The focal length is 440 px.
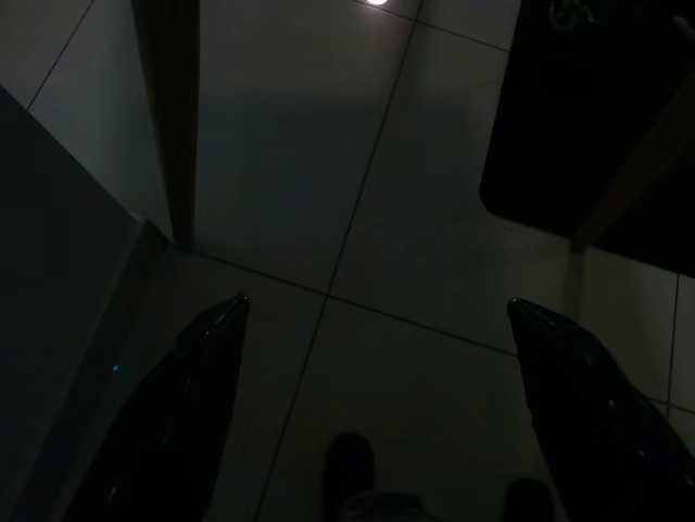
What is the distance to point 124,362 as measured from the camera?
0.644 metres

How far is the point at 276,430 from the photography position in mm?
640

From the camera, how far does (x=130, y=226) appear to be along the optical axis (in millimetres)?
589

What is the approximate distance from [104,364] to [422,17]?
2.828 ft

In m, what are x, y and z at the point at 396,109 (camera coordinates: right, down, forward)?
(0.093, -0.290, 0.826)

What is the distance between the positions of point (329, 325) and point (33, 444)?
0.403 metres

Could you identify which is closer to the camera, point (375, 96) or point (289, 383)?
point (289, 383)

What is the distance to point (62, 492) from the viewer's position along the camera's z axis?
592 mm

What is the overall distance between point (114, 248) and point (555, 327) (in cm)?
58.8

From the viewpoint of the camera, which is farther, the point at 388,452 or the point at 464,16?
the point at 464,16

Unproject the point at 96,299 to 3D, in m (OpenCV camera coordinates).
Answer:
(-0.321, 0.048, 0.550)

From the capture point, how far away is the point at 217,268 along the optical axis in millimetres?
698

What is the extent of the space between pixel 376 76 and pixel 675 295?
0.674 meters

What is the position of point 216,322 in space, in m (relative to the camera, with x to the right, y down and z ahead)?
(-0.028, 0.013, 0.093)

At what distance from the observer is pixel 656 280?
75.9cm

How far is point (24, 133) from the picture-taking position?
0.370 m

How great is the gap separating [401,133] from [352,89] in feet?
0.422

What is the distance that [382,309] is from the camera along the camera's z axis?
0.705 m

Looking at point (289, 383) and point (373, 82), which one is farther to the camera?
point (373, 82)

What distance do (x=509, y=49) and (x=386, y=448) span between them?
2.621 feet

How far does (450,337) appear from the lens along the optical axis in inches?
27.59
